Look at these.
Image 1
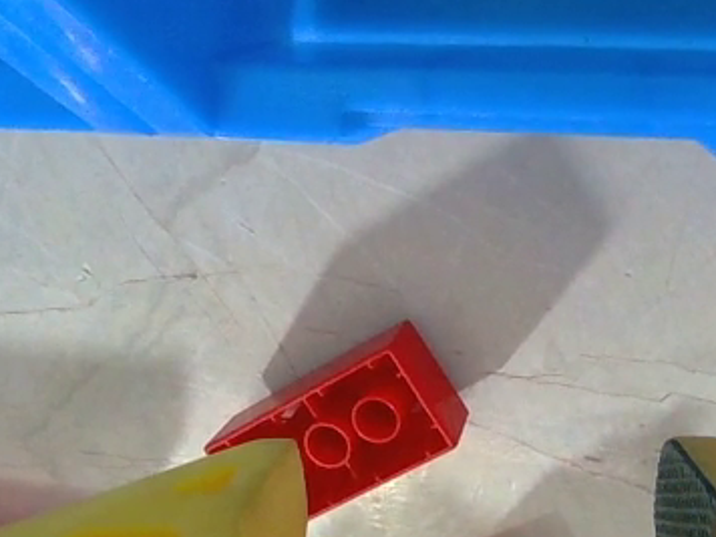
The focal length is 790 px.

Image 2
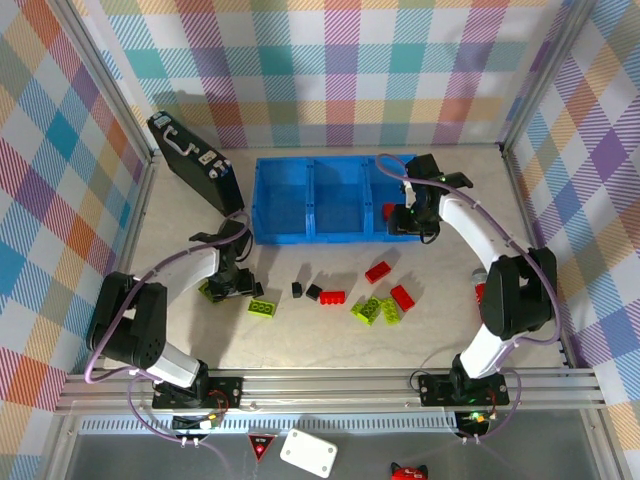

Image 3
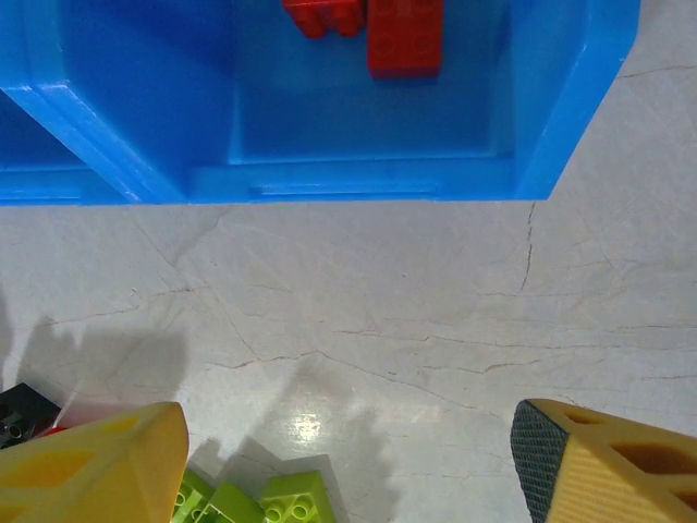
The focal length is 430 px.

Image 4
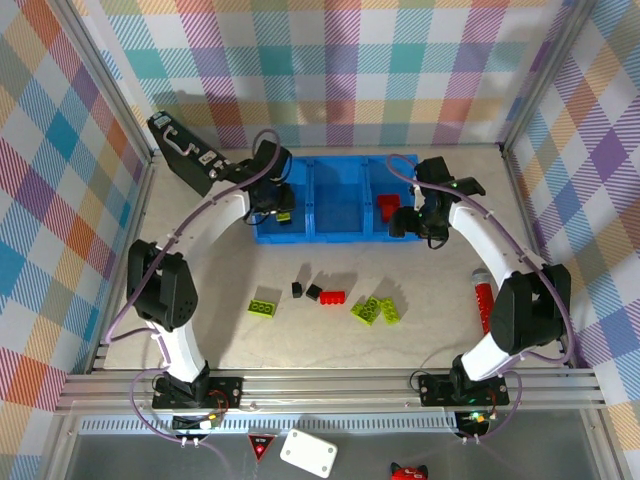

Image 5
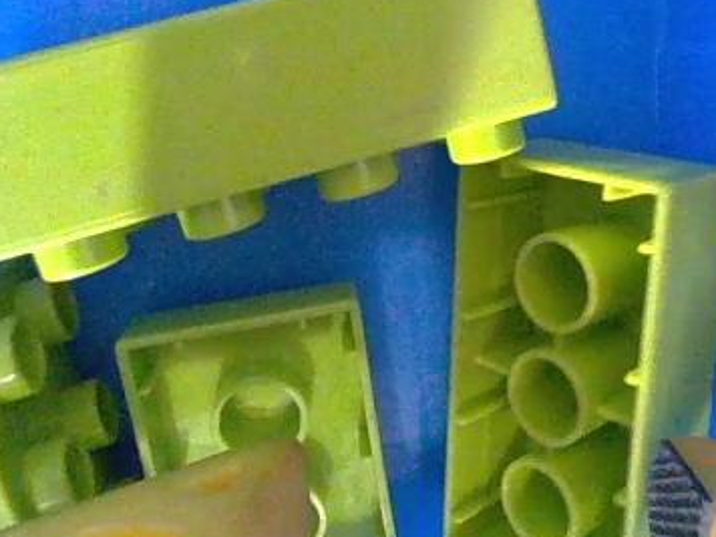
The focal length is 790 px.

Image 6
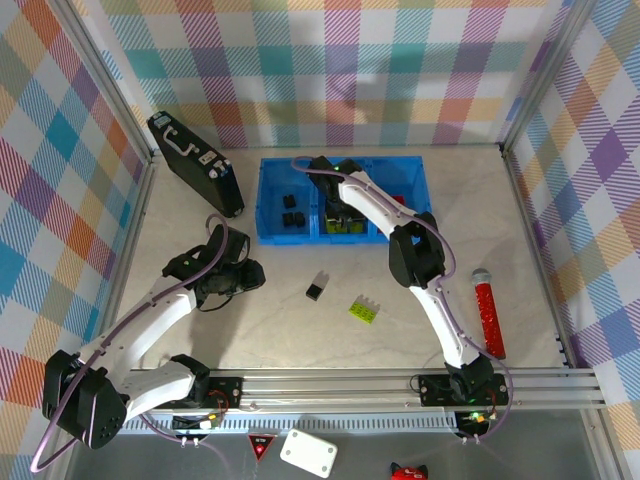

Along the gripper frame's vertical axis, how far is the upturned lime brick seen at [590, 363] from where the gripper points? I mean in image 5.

Up 0.8 centimetres

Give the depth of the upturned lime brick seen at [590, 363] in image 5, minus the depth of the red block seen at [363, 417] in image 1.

-10.6 centimetres

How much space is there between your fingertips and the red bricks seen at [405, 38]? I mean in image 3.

Approx. 16.0 centimetres

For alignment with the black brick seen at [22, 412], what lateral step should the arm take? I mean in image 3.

Left 20.1 centimetres

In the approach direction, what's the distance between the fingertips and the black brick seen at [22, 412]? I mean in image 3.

Approx. 12.6 centimetres

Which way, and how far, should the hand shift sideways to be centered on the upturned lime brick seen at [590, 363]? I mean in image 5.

Right 1.4 centimetres

